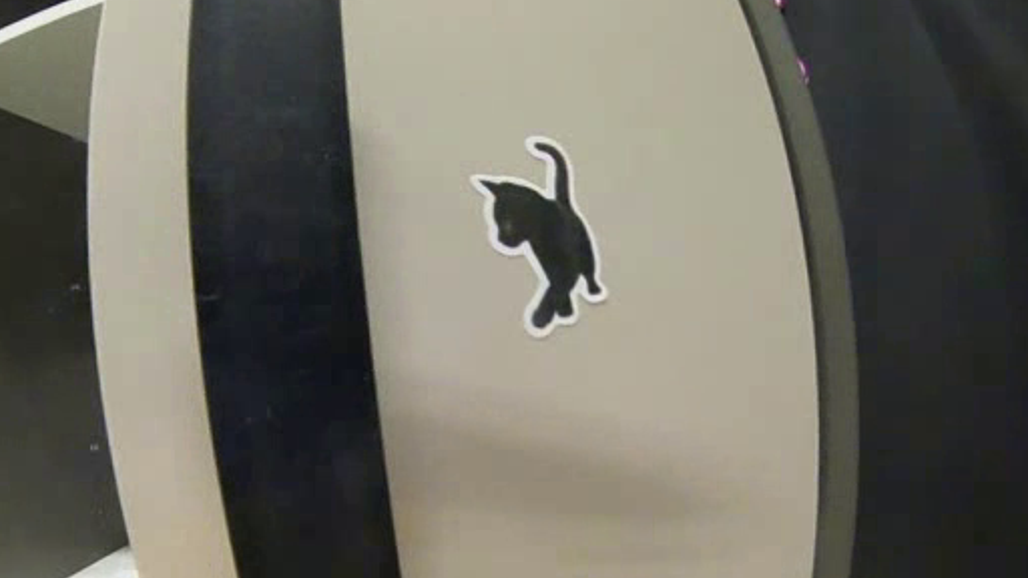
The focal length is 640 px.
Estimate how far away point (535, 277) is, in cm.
15.8
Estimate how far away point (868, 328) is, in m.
0.654
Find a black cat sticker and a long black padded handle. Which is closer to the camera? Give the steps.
Black cat sticker: at (543, 233), depth ≈ 15.8 cm
Long black padded handle: at (288, 312), depth ≈ 12.6 cm
Comparison: 12.6 < 15.8
Closer: long black padded handle
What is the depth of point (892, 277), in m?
0.642
